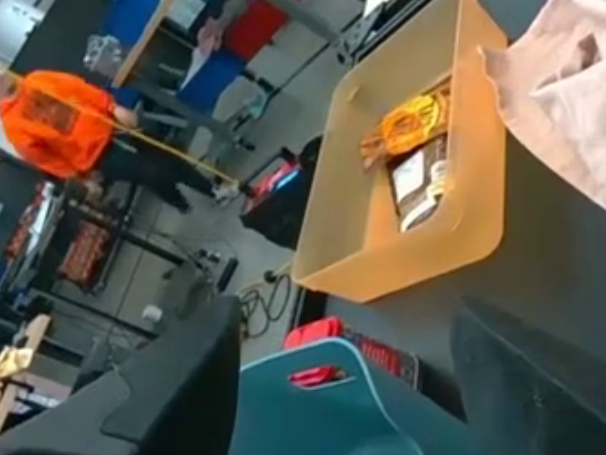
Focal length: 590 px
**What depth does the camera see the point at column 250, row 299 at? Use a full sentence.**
In this image, the depth of the point at column 250, row 299 is roughly 9.9 feet.

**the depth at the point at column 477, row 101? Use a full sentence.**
In this image, the depth of the point at column 477, row 101 is roughly 1.5 feet.

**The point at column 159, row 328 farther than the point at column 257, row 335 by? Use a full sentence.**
The difference in camera distance, the point at column 159, row 328 minus the point at column 257, row 335, is 3.1 feet.

